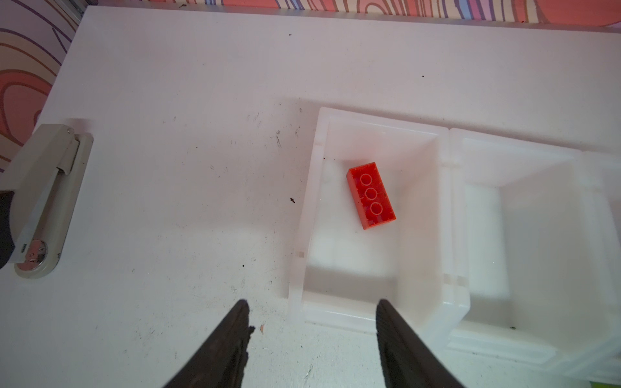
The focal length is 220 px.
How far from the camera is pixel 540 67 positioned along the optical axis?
0.332 meters

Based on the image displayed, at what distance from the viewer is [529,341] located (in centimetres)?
18.4

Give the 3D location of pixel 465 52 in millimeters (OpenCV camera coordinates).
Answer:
(235, -198, 335)

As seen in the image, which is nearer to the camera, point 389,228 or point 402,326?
point 402,326

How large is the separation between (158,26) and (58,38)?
0.555ft

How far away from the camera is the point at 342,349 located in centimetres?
21.6

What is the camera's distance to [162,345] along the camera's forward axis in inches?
8.37

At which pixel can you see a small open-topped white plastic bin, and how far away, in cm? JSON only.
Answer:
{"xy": [303, 214], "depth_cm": 17.5}

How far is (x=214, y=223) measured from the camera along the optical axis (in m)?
0.247

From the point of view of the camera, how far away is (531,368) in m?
0.216

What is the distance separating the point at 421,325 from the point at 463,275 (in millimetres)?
53

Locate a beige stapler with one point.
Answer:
[43, 201]

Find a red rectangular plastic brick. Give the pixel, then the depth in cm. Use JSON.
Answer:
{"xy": [370, 196], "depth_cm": 24.0}

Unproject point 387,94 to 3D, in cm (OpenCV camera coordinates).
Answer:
(10.6, -12.6, 30.7)

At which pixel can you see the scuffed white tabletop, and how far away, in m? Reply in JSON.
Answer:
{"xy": [175, 162], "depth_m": 0.267}

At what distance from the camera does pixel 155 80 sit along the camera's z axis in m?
0.301

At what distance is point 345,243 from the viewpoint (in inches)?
9.58

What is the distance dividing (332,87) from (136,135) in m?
0.263

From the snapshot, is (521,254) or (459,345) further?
(521,254)

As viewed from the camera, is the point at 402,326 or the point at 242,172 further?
the point at 242,172

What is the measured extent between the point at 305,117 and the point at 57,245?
1.002ft
